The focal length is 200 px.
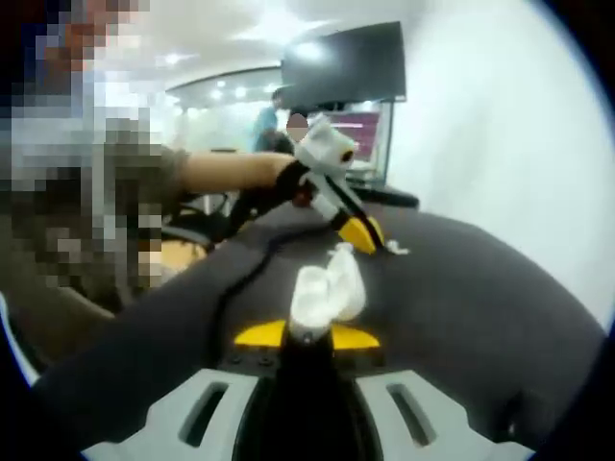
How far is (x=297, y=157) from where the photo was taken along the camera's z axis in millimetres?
281

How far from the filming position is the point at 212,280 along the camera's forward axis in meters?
0.161

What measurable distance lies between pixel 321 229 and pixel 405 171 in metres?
1.672

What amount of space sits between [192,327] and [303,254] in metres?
0.149

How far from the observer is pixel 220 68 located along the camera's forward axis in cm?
232.5

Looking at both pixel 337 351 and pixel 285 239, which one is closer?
pixel 337 351

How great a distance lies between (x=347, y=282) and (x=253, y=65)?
362.3cm

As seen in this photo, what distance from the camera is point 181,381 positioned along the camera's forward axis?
0.067 m

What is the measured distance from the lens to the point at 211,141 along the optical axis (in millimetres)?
2785

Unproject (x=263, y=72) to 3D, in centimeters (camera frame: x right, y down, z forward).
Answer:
(-70.2, -252.3, 242.9)

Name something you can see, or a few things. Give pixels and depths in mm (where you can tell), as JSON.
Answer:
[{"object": "earphone", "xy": [395, 248], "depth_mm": 270}, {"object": "dark cable", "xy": [252, 276]}, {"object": "dark monitor", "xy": [345, 62], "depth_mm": 605}, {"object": "open white charging case", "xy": [325, 283], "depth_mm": 124}]

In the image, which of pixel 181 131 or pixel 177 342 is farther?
pixel 181 131

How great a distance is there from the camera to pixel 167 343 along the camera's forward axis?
8.8cm

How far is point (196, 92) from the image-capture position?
246.7cm

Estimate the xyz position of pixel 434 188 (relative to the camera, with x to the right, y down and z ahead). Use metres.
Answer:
(0.769, -0.266, 1.049)

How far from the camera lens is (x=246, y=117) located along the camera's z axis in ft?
8.862

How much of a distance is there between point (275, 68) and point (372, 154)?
2.953 m

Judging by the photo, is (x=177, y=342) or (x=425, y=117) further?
(x=425, y=117)
